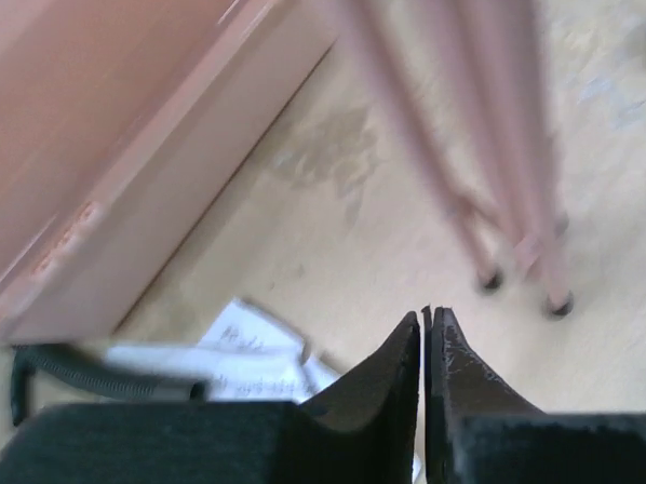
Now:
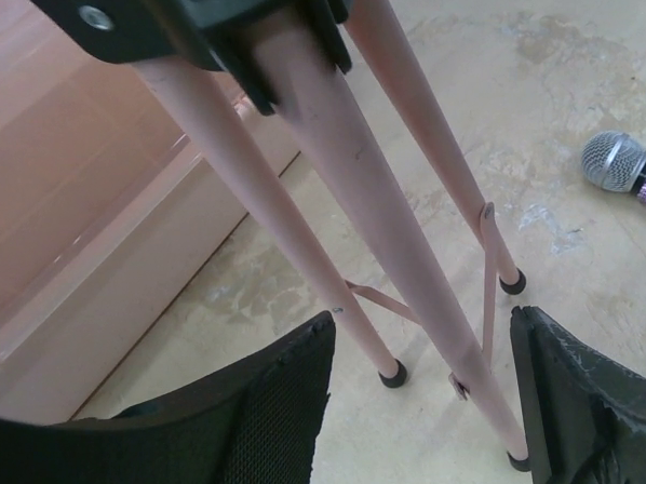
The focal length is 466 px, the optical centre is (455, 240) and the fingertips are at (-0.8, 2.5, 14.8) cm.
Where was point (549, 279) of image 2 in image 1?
[604, 153]
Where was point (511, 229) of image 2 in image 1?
[569, 102]
